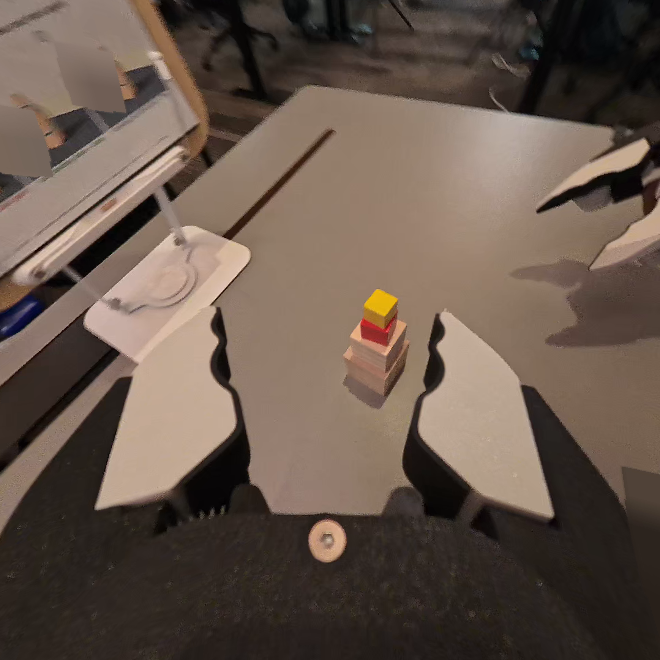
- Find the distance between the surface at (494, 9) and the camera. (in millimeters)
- I'd estimate 2554 mm.
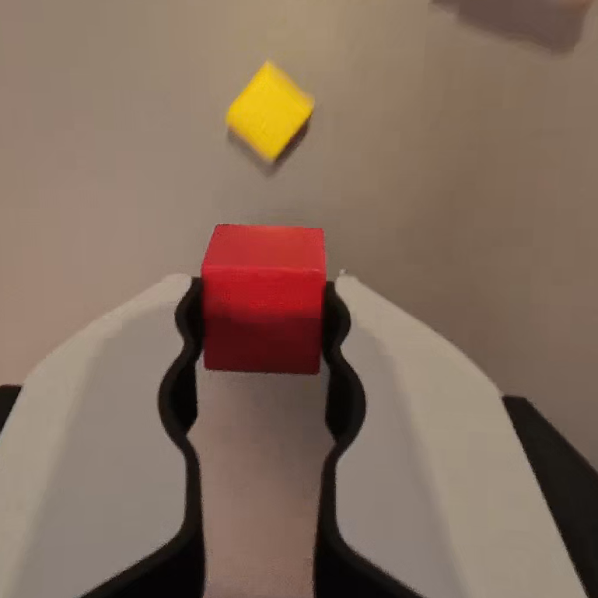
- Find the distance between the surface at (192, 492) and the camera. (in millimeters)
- I'd estimate 75 mm.
